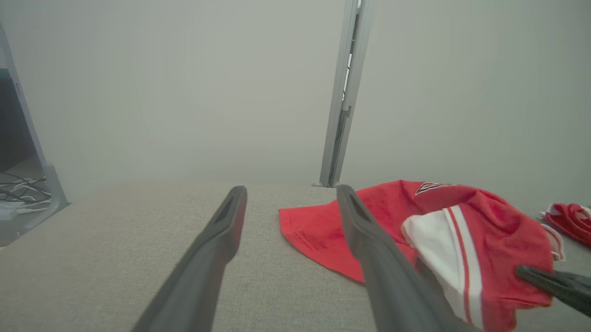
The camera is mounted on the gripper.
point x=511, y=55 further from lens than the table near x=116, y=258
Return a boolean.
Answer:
True
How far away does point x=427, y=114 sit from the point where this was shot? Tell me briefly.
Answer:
The camera is separated from point x=427, y=114 by 67.5 cm.
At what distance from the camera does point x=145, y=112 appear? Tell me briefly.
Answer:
In camera coordinates, point x=145, y=112 has a depth of 64.8 cm.
